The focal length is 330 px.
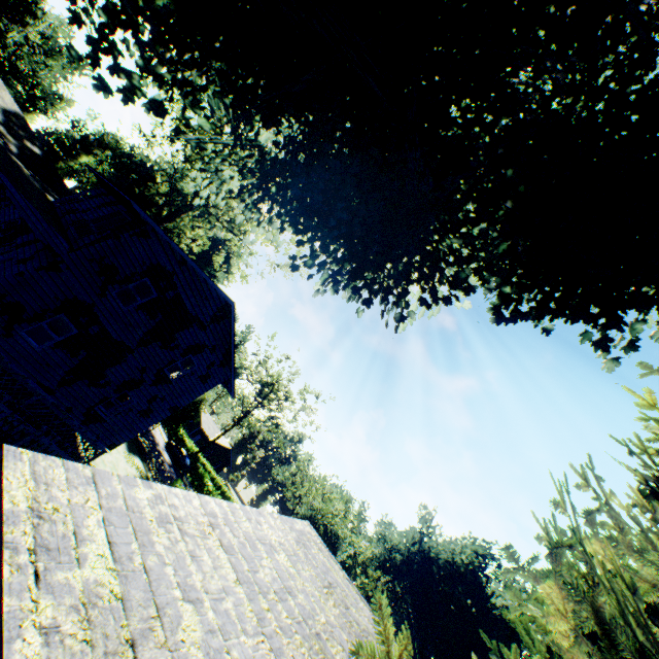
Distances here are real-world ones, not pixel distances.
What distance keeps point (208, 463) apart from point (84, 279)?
50734 mm

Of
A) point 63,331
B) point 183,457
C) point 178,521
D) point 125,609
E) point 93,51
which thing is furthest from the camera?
point 183,457

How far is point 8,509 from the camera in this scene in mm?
2693

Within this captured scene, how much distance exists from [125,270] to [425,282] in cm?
1379

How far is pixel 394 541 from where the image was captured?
2623 inches

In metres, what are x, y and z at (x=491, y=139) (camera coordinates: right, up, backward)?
(2.14, 2.50, -4.34)

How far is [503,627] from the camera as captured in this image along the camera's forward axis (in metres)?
49.2

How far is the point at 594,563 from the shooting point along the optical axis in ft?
15.3

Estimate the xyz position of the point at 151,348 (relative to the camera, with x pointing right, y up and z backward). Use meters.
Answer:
(-9.02, -0.97, -16.73)

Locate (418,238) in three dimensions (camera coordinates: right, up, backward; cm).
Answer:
(145, 148, -535)

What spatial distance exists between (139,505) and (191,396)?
55.3 feet

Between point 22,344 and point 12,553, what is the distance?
580 inches

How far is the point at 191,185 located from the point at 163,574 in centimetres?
1374

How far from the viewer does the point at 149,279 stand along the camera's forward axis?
49.9 ft

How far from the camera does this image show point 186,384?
1905 centimetres

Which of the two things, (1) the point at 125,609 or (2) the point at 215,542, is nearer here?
(1) the point at 125,609

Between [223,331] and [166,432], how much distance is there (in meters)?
39.3

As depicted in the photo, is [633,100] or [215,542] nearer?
[215,542]

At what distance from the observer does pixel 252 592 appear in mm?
4273

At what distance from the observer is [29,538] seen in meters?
2.63

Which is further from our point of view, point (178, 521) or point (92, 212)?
point (92, 212)

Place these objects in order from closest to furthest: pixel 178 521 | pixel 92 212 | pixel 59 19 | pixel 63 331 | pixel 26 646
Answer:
pixel 26 646, pixel 178 521, pixel 92 212, pixel 63 331, pixel 59 19

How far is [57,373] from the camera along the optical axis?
47.6 feet
